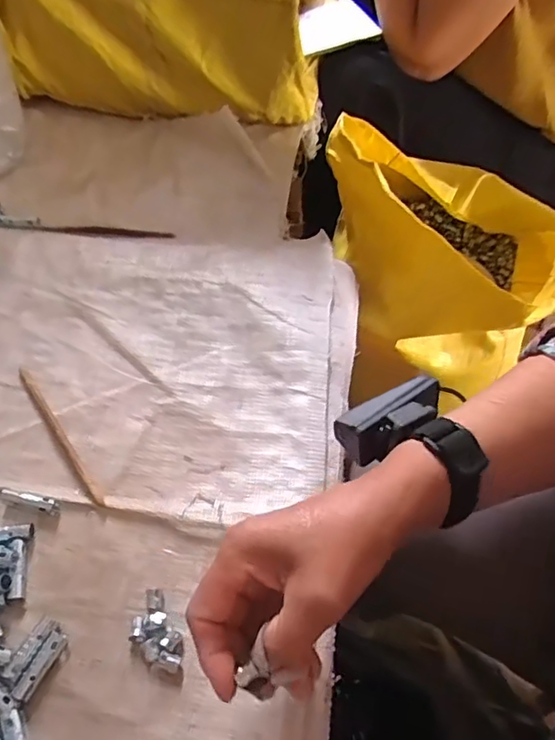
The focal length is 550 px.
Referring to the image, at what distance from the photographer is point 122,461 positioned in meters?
0.42

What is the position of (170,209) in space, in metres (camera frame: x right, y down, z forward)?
(-0.107, -0.162, 0.572)

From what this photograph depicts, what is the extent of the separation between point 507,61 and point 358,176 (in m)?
0.30

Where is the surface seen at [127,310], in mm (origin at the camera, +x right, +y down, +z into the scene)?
(-129, -52, 489)

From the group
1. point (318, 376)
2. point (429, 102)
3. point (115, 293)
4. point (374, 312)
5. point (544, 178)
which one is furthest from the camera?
point (544, 178)

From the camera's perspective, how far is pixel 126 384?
1.486ft

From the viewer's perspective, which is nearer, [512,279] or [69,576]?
[69,576]

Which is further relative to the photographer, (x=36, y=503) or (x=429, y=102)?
(x=429, y=102)

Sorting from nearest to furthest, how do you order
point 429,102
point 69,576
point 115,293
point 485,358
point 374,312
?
point 69,576
point 115,293
point 374,312
point 485,358
point 429,102

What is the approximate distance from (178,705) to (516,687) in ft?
1.22

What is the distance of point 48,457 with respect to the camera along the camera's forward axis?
0.42 metres

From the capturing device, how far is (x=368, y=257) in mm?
569

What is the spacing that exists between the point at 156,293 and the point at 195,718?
329 millimetres

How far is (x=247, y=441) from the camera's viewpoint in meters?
0.42

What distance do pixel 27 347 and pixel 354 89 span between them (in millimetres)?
511

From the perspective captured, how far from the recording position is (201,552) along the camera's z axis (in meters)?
0.38

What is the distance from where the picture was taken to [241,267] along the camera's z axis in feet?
1.67

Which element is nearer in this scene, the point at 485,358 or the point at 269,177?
the point at 269,177

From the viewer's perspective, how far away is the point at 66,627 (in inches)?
13.90

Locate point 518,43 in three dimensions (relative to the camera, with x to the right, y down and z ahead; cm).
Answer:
(28.9, -38.9, 66.7)

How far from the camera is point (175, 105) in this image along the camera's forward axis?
2.024 feet

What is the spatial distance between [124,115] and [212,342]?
13.35 inches

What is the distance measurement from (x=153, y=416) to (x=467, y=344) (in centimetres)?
37.1
